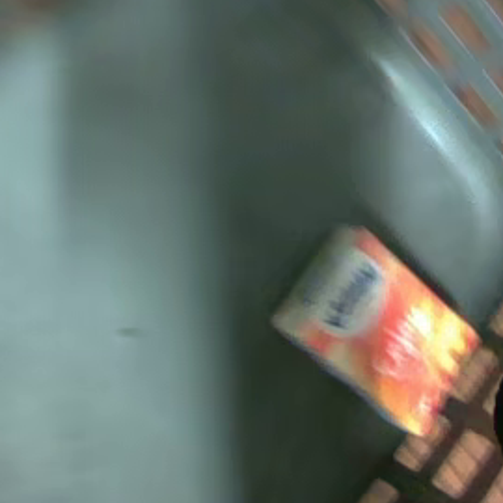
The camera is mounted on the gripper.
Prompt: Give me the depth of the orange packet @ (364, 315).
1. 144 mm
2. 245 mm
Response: 2

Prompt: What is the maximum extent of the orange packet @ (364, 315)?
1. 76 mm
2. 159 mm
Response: 1

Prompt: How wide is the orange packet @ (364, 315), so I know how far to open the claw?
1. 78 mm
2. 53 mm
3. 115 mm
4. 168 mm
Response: 2

